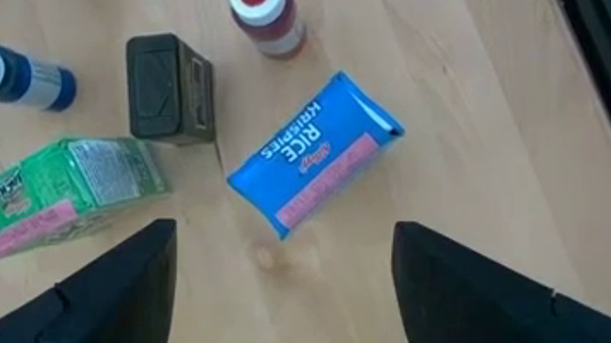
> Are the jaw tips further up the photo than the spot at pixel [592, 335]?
Yes.
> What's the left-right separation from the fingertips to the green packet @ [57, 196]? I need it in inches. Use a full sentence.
The arm's lateral step to align the jaws with the green packet @ [57, 196] is 4 inches left.
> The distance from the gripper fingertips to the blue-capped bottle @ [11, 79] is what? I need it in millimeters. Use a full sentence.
From the fingertips, the distance to the blue-capped bottle @ [11, 79] comes to 277 millimeters.
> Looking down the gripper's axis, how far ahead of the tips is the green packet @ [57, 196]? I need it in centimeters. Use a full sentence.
Along where the gripper points, the separation between its tips and the green packet @ [57, 196] is 15 centimeters.
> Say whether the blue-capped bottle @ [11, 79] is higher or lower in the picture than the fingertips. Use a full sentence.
The blue-capped bottle @ [11, 79] is higher in the picture.
